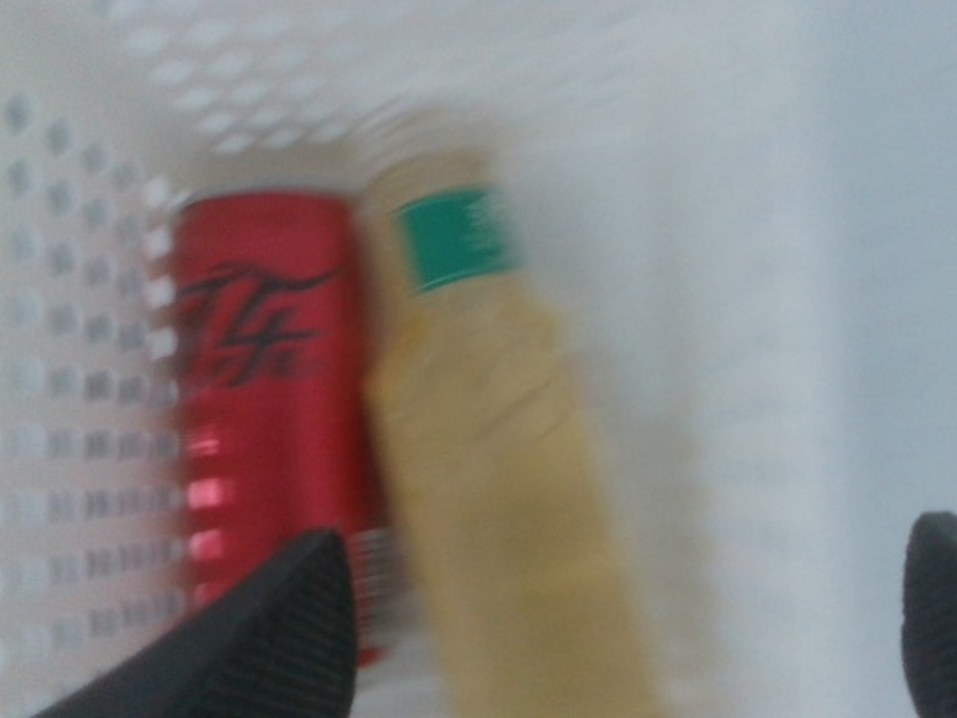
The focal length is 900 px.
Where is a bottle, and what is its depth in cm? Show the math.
Pixel: (523, 587)
Opposite edges: (390, 474), (584, 423)
Size in the image = sqrt((584 - 390)**2 + (474 - 423)**2) = 201 px
Real size ~ 5.4 cm
Depth = focal length * real size / size in the image = 900 * 5.4 / 201 = 24.2 cm
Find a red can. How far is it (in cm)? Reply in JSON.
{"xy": [270, 302], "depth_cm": 25.7}
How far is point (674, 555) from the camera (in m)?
0.305
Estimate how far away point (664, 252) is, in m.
0.316
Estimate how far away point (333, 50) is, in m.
0.253
